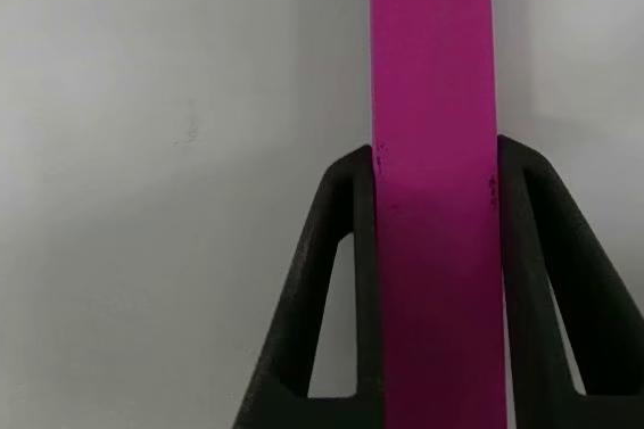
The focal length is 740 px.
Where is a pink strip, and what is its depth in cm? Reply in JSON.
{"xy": [436, 66], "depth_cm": 12.0}
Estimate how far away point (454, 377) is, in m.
0.12
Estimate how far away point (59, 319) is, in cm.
12.6
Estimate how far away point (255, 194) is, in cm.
13.0
